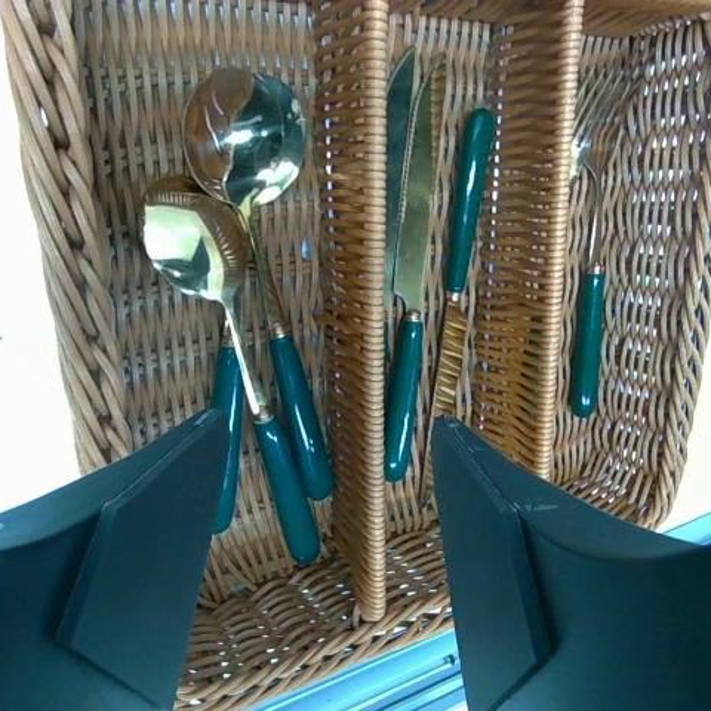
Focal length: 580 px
Left/right offset of the tray at pixel (67,179) with respect to the end effector?
=> 7.1cm to the left.
How far is the fork at pixel (588,317) displaced sideways from the gripper fingers?
=> 13.6cm to the right.
What's the camera's distance to the tray at pixel (67,179)?
=> 15.7cm.
How much more must the gripper move forward for its fingers to be level with the fork at pixel (588,317)?
=> 13.9cm.
